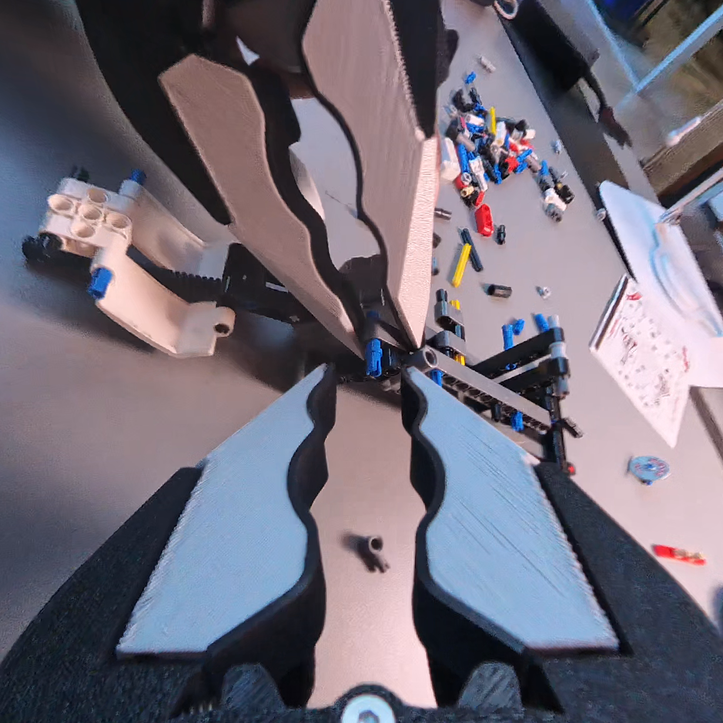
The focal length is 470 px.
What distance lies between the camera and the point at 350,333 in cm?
16.5

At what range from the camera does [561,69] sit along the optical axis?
56.5 cm

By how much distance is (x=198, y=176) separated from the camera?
0.150m

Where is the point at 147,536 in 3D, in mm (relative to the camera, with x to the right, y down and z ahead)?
(-36, 30, 77)

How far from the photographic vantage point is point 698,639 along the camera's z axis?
2.31 inches

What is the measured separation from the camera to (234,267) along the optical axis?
0.179m

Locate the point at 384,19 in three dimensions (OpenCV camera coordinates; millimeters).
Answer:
(6, -82, 128)

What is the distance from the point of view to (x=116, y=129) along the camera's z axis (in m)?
0.219

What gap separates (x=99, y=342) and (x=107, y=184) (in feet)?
0.236

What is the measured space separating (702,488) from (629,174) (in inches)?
14.79

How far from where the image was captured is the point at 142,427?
0.542ft

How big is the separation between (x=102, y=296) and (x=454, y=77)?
37.5 centimetres

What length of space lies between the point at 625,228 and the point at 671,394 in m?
0.180

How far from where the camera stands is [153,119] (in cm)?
14.6

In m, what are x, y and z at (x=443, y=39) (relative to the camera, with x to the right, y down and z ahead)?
(0.023, -0.085, 0.141)

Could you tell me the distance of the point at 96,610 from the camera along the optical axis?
6.4cm
